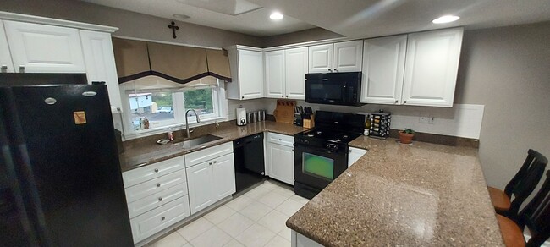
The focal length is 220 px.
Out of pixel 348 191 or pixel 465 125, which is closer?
pixel 348 191

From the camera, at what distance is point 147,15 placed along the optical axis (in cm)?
241

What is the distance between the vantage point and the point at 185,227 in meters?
2.40

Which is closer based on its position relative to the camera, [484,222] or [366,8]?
[484,222]

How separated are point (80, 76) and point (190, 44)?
4.20 ft

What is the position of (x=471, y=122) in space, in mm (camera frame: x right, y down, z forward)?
(1959, -13, 2172)

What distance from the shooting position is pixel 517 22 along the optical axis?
5.91ft

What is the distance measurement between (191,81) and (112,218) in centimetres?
172

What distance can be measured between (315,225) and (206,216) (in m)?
1.91

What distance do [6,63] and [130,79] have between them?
85 cm

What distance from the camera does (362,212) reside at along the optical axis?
1170 mm

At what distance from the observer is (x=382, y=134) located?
101 inches

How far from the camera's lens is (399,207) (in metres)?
1.21

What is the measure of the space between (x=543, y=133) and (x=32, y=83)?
428cm

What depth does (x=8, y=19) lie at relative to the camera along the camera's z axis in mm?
1466

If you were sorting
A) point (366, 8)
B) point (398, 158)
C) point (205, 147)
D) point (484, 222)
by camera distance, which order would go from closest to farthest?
1. point (484, 222)
2. point (366, 8)
3. point (398, 158)
4. point (205, 147)

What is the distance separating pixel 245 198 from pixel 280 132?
3.32 feet

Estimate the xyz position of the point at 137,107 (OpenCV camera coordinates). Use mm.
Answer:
(-1590, -181, 2523)

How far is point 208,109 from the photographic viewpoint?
3.30 meters

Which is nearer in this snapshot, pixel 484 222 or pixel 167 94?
pixel 484 222

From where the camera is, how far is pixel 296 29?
3.19 m

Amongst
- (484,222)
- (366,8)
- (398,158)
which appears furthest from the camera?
(398,158)

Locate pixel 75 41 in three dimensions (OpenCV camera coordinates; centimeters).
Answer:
(-159, -65, 174)
